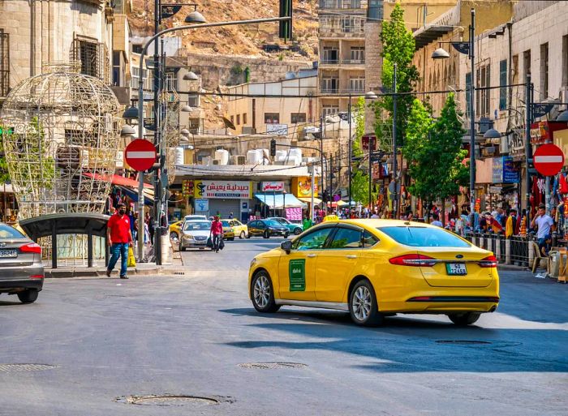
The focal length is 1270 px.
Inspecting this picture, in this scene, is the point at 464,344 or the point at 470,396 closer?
the point at 470,396

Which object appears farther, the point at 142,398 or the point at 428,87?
the point at 428,87

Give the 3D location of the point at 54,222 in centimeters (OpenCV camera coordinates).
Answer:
(-561, 36, 3095)

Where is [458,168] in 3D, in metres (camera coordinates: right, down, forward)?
(8.02, -1.83, 58.34)

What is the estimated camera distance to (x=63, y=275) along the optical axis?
3086 centimetres

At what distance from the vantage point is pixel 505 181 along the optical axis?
167 ft

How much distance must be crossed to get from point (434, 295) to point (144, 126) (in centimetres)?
2952

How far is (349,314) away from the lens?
2002cm

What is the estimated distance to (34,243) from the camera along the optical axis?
2202 cm

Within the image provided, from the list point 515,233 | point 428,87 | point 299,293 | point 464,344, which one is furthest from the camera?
point 428,87

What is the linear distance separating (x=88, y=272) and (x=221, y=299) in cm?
878

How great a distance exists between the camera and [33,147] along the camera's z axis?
35.0 metres

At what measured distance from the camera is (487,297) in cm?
1775

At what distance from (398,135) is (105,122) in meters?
42.7

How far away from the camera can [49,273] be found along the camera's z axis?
101ft

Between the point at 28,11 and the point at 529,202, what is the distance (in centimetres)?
2132

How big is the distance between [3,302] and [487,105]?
37879mm

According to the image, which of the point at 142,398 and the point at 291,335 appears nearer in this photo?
the point at 142,398

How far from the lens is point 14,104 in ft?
114

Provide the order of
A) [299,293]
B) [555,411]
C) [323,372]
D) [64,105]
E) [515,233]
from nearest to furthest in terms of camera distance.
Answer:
[555,411], [323,372], [299,293], [64,105], [515,233]

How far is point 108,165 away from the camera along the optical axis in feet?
116

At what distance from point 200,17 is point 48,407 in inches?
1053

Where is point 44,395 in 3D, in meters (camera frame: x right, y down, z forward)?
(-2.07, 1.62, 10.95)
